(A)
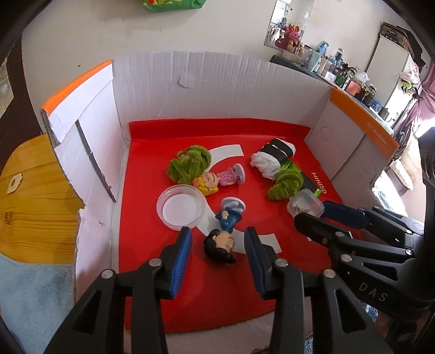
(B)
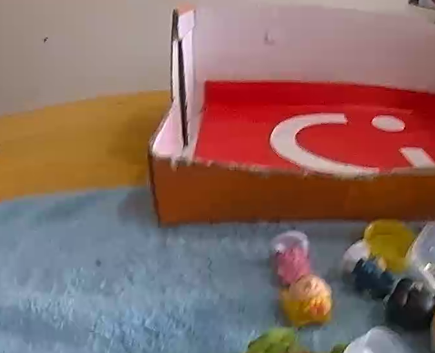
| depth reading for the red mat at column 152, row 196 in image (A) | 14.5 cm |
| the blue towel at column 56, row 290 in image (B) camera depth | 18.8 cm |
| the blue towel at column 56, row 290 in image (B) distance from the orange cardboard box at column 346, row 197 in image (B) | 16.1 cm |
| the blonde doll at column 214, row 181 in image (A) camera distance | 14.6 cm |
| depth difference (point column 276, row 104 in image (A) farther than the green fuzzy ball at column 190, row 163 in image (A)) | 4.4 cm |
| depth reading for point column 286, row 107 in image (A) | 18.9 cm |
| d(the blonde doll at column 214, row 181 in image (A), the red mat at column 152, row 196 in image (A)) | 5.9 cm |
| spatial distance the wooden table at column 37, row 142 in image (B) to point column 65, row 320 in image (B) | 27.1 cm |
